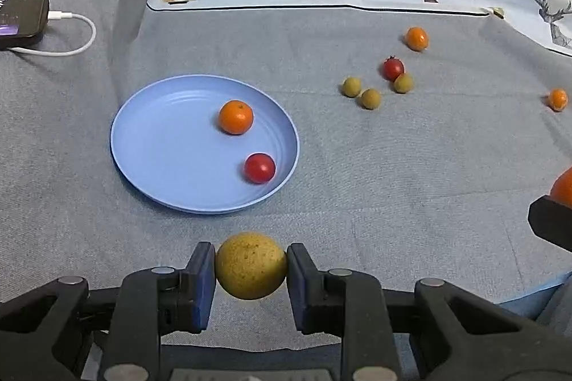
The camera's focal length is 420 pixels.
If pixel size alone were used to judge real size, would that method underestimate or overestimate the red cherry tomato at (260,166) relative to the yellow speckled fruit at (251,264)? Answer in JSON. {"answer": "underestimate"}
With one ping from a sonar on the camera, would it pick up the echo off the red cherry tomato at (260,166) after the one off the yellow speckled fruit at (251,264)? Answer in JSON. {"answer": "yes"}
